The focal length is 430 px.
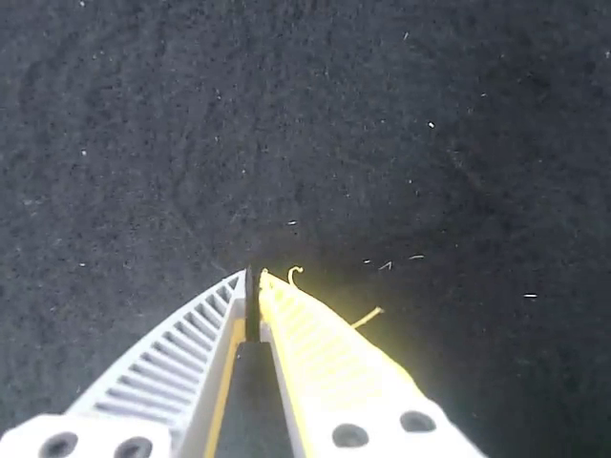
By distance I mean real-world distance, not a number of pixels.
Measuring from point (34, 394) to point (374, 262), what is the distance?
10.9 centimetres

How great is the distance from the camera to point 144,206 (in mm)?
132

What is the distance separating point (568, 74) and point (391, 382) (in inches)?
4.41

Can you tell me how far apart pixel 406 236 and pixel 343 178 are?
0.026 metres

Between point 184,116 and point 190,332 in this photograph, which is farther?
point 184,116

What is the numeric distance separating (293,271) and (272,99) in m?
0.053

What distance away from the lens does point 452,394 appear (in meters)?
0.127

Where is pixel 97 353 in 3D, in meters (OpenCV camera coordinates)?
(-0.058, 0.039, 0.130)

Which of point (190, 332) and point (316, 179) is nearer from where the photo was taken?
point (190, 332)

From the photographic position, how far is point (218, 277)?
13.0 centimetres

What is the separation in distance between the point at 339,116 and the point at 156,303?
3.11 inches

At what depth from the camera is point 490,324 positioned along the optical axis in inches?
5.04

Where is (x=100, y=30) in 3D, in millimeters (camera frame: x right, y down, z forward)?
(-60, -60, 136)

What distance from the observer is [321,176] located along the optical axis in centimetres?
13.1

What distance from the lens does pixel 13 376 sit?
0.131m

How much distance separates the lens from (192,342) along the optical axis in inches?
3.69

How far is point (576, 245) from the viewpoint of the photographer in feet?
0.422

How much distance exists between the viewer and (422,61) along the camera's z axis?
0.135 metres

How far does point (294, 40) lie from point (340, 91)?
21mm

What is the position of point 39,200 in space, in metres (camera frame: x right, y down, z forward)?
(-0.078, -0.007, 0.133)
